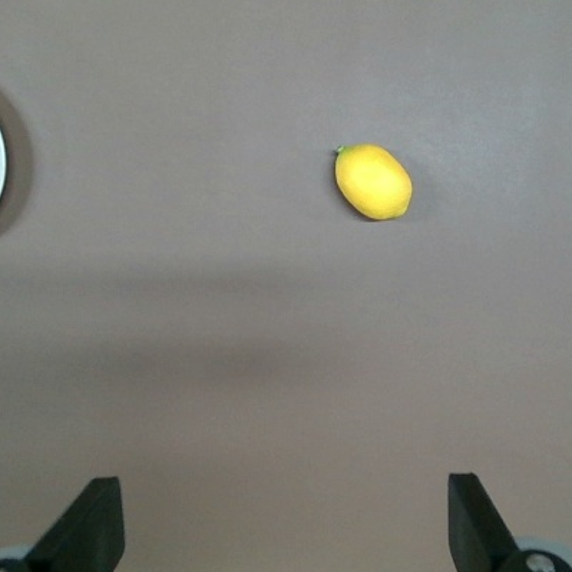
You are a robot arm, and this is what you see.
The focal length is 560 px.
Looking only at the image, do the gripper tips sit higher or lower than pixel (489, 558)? higher
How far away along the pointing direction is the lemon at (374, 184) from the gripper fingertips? roughly 0.404 metres
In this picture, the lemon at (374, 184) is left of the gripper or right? right
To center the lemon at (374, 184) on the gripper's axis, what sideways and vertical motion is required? right 0.066 metres, then up 0.109 metres
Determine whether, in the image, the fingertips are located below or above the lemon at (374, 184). below
